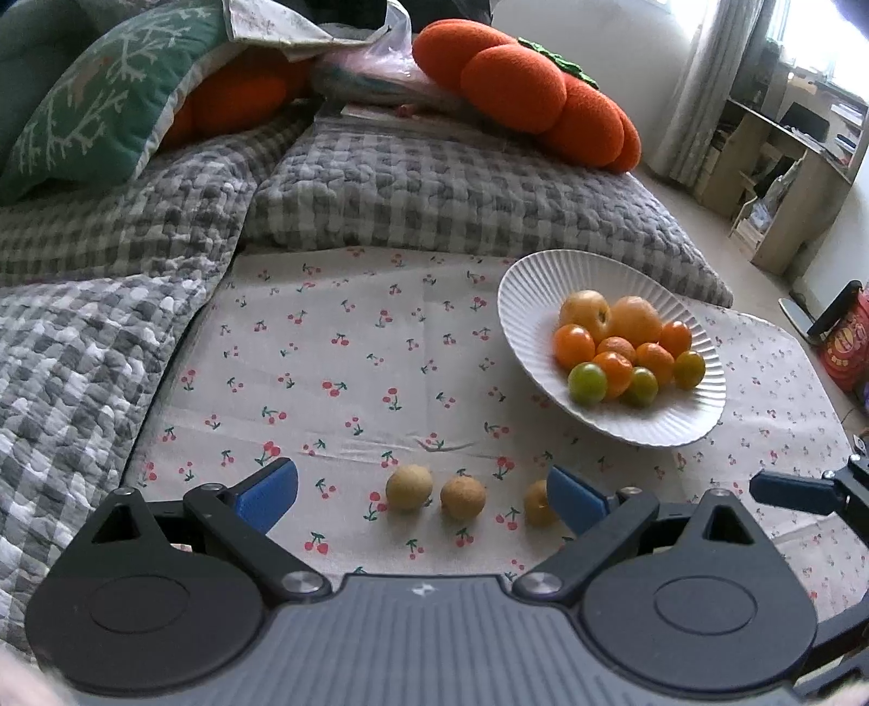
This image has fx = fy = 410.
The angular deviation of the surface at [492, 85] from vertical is 7°.
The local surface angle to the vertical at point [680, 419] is 59°.
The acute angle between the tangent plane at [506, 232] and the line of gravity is 34°.
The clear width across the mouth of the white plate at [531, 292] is 7.9 in.
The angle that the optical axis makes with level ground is 49°.
